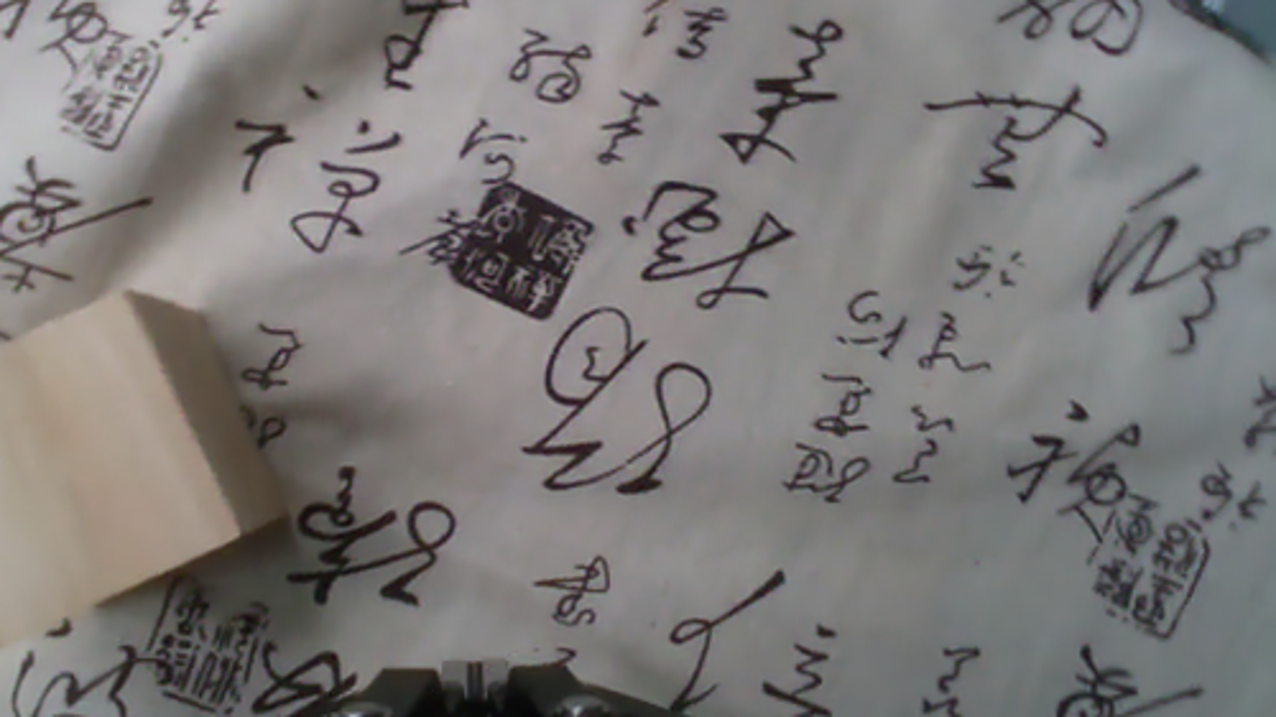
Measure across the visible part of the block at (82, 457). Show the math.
Real size ≈ 5.9 cm
Edge pixels: (24, 335), (142, 581)
Apparent size = √((142 - 24)² + (581 - 335)²) = 273 px
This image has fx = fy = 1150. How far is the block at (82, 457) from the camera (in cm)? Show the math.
Depth = focal length × real size / apparent size = 1150 × 5.9 / 273 = 24.9 cm
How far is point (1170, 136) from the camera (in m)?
0.304
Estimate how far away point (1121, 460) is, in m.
0.305
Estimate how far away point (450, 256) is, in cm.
30.8
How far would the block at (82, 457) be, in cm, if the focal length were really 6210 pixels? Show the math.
Depth = focal length × real size / apparent size = 6210 × 5.9 / 273 = 134.2 cm
